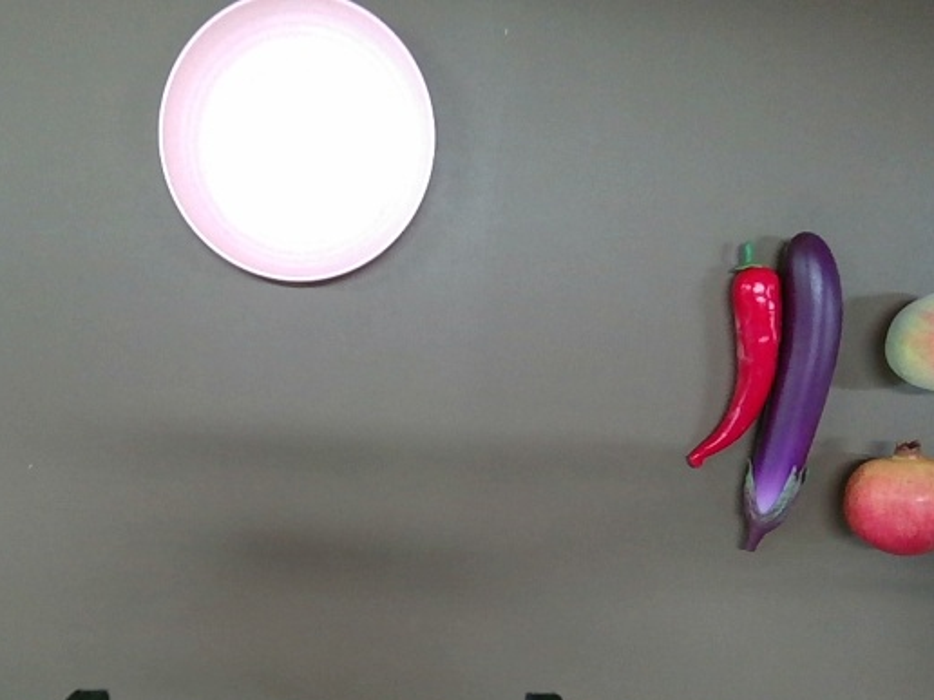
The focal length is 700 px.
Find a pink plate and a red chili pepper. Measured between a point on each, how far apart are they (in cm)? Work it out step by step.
Pink plate: at (295, 131), depth ≈ 51.1 cm
Red chili pepper: at (753, 284), depth ≈ 51.9 cm
Gap in the image plane ≈ 35.8 cm
Depth gap = 51.9 - 51.1 = 0.8 cm
Straight-line distance = √(gap in the image plane² + depth gap²) = √(35.8² + 0.8²) = 35.8 cm
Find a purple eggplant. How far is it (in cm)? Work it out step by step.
Position in the image: (811, 281)
Edge pixels: (773, 529), (819, 239)
Size in pixels = √((819 - 773)² + (529 - 239)²) = 294 px
Real size ≈ 22.2 cm
Depth = focal length × real size / size in pixels = 700 × 22.2 / 294 = 52.9 cm
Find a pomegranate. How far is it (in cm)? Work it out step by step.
Position in the image: (891, 492)
Edge pixels: (890, 456), (890, 552)
Size in pixels = 552 - 456 = 96 px
Real size ≈ 7.4 cm
Depth = focal length × real size / size in pixels = 700 × 7.4 / 96 = 54.0 cm
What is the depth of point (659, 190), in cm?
52.8
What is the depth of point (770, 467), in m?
0.543
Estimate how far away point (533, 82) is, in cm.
51.3
